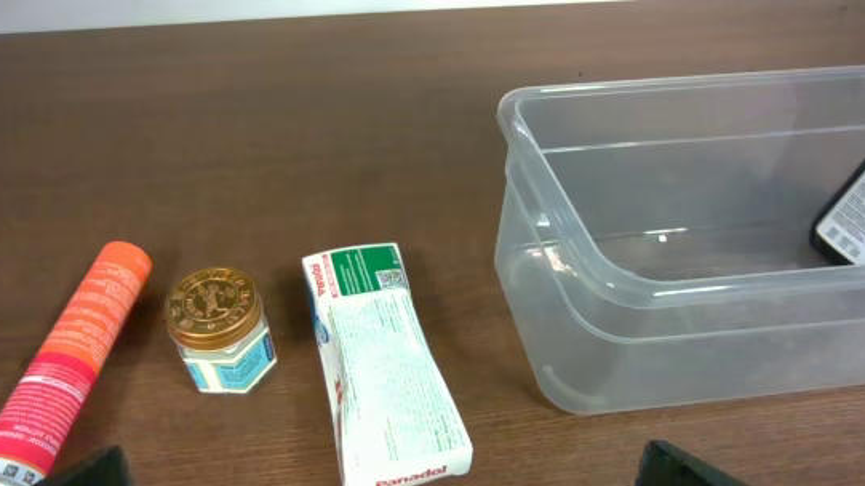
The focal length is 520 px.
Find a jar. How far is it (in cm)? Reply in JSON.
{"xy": [218, 326], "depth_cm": 21.5}
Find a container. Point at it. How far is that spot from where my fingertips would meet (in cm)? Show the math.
Where the fingertips would meet: pixel (384, 472), depth: about 9.5 cm
Container: pixel (683, 306), depth: about 17.7 cm
Forward = object depth - fingertip depth = 17.7 - 9.5 = 8.2 cm
Right of the fingertips: about 10.2 cm
Down from the fingertips: about -2.8 cm
Distance = sqrt(forward^2 + right^2 + down^2) = sqrt(8.2^2 + 10.2^2 + (-2.8)^2) = 13.4 cm
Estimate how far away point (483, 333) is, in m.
0.276
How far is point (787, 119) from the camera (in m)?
0.269
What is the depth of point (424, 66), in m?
0.477
